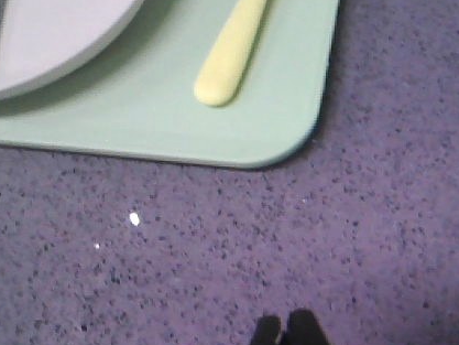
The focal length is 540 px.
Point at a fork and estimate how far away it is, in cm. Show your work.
Position in the image: (219, 75)
Edges: (227, 20), (257, 33)
Size in pixels = sqrt((257 - 227)^2 + (33 - 20)^2) = 33 px
Actual size ≈ 1.9 cm
Depth = focal length * actual size / size in pixels = 540 * 1.9 / 33 = 31.1 cm
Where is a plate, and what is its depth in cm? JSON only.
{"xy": [70, 3], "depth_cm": 31.9}
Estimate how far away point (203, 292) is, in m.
0.245
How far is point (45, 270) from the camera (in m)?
0.258
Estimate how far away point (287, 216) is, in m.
0.255
